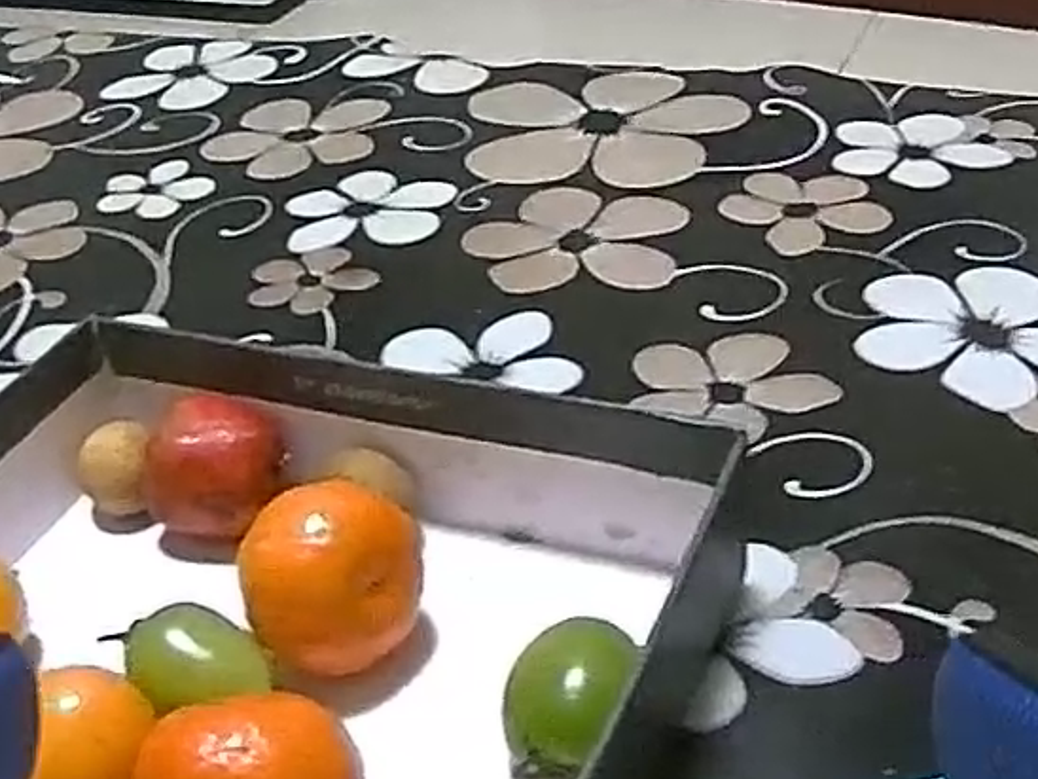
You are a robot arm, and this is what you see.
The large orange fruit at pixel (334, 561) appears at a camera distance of 27.2 centimetres.
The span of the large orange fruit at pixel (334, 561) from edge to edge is 3.7 centimetres.
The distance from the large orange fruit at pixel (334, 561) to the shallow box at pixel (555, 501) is 6.0 centimetres.
